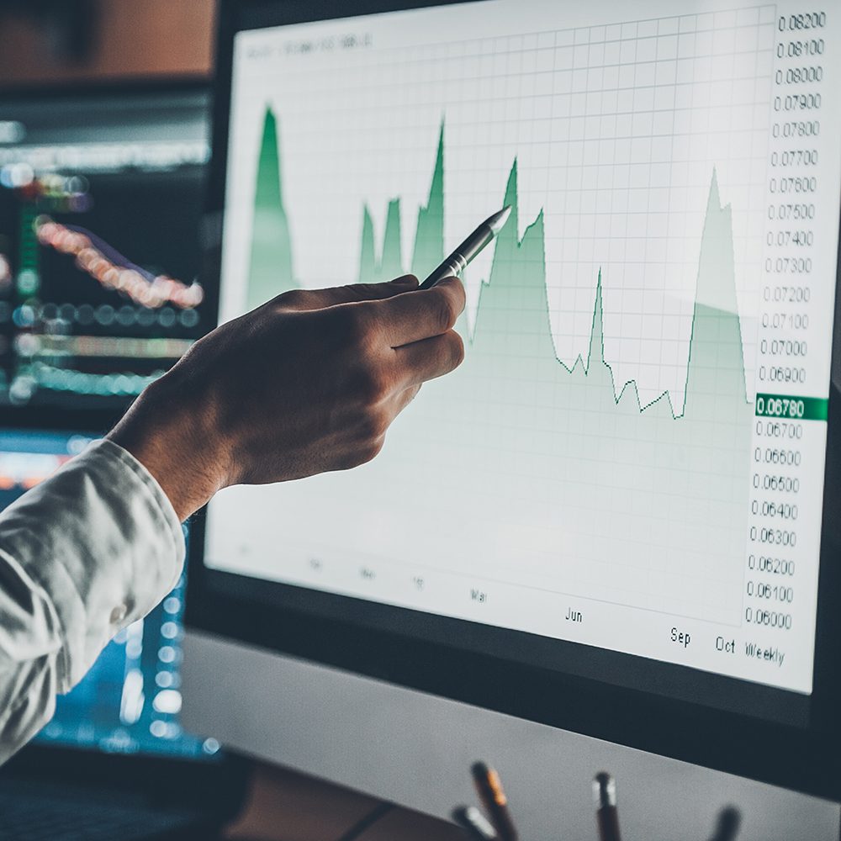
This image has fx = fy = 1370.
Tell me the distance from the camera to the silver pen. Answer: Roughly 0.660m.
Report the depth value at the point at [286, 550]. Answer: Roughly 0.759m.
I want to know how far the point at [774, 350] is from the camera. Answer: Roughly 0.596m.
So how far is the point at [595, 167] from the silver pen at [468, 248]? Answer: Roughly 0.071m.
